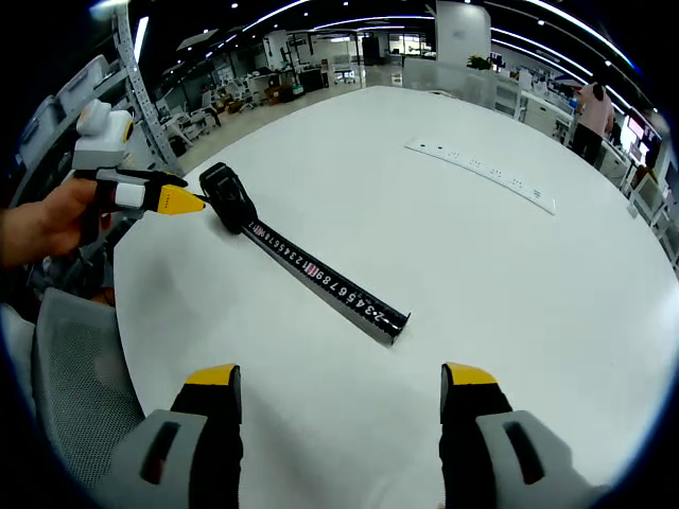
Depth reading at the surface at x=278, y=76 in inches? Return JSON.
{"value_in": 133.9}
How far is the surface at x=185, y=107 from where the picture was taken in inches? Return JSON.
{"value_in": 123.2}
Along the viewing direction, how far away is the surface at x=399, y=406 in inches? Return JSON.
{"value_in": 5.7}
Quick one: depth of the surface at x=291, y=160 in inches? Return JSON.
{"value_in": 14.9}
